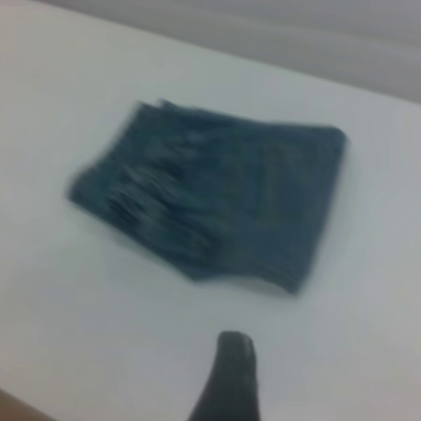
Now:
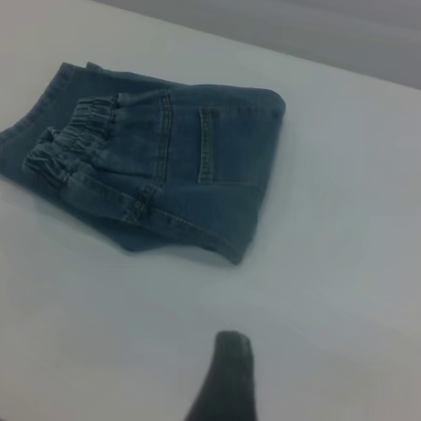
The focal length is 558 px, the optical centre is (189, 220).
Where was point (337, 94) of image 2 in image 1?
[399, 128]
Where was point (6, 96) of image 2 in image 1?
[89, 134]
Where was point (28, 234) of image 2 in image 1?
[107, 264]
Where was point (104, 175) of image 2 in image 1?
[174, 211]
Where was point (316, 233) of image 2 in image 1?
[372, 270]
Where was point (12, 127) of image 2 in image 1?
[94, 164]
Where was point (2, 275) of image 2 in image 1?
[84, 300]
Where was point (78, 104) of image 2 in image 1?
[152, 143]
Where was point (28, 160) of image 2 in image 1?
[107, 197]
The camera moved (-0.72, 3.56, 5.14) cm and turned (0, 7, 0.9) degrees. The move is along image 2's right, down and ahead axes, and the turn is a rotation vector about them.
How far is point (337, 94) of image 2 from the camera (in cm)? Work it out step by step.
Match in image 1: (399, 128)
Lens distortion: small
Without the rotation = (399, 128) rotated by (0, -7, -0.9) degrees = (323, 129)
Disparity in y = 129 − 94 = 35 px
Pixels from centre = 129 − 220 = -91 px
Depth = (focal length × move down − pixels from centre × move ahead) / disparity = (558 × 3.56 − (-91) × 5.14) / 35 = (1986.48 − (-467.74)) / 35 = 2454.22 / 35 = 70.1 cm
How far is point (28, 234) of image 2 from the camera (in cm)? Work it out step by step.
Match in image 1: (107, 264)
Lens distortion: small
Without the rotation = (107, 264) rotated by (0, -7, -0.9) degrees = (36, 267)
Disparity in y = 267 − 234 = 33 px
Pixels from centre = 267 − 220 = 47 px
Depth = (focal length × move down − pixels from centre × move ahead) / disparity = (558 × 3.56 − 47 × 5.14) / 33 = (1986.48 − 241.58) / 33 = 1744.9 / 33 = 52.9 cm
